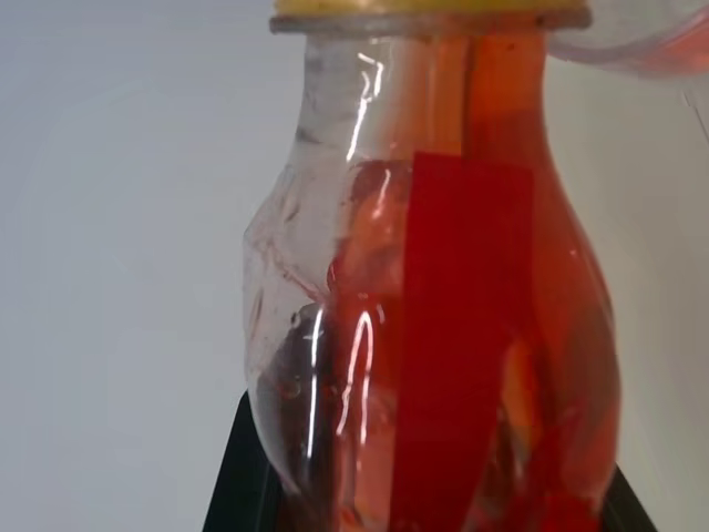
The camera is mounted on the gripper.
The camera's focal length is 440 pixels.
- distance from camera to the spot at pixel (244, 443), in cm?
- It's about 6.5cm away.
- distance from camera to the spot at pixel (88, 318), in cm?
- It's about 33.2cm away.
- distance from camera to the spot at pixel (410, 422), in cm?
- It's about 6.8cm away.
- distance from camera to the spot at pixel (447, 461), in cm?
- It's about 6.1cm away.
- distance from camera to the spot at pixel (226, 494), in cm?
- It's about 6.1cm away.
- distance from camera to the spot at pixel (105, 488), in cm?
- It's about 32.9cm away.
